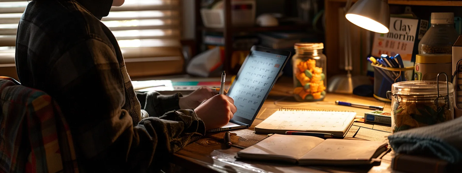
Query: Which of these is closer to the viewer: the second glass jar at (309, 72) or the glass jar with lid at (420, 104)? Reply in plain English.
Result: Going with the glass jar with lid.
Query: Is the jar lid at (421, 88) more than 470 mm from where the picture was taken?
Result: yes
Query: Could you estimate how far the spiral notebook at (307, 121) is from the camera, in millimeters? Reply in plain English.
Result: It's roughly 1279 mm from the lens.
Query: distance from camera to the open notebook at (313, 150), in millimeters? Reply in plain English.
Result: About 1093 mm from the camera.
Query: Between point (5, 139) and point (234, 14), which is nearer the lens? Reply in plain English.
Result: That's point (5, 139).
Query: What's the range from the camera to point (402, 125), in millimeters? Reply in plain English.
Result: Close to 1129 mm.
Query: I'm checking: point (430, 146) further than 2000 mm from the camera?
Result: no
Query: In the actual world, the glass jar with lid at (420, 104) is how far from the second glass jar at (309, 72), in millimeters? Reply in plain English.
Result: I'd say 446 mm.
